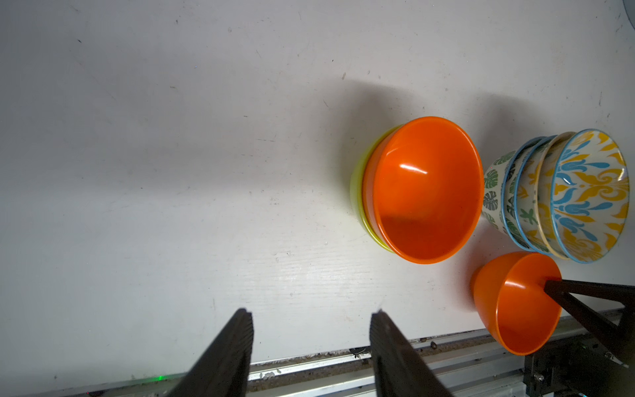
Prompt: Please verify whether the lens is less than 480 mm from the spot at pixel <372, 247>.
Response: yes

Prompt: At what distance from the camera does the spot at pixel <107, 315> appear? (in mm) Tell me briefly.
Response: That's 191 mm.

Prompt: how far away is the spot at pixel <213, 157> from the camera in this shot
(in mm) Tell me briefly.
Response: Roughly 207 mm.

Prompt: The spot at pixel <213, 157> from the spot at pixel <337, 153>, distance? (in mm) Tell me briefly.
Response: Looks like 124 mm.

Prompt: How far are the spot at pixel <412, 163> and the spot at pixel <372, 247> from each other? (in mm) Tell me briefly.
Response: They're about 98 mm apart.

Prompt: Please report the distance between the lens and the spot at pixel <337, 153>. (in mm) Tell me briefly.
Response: About 240 mm.

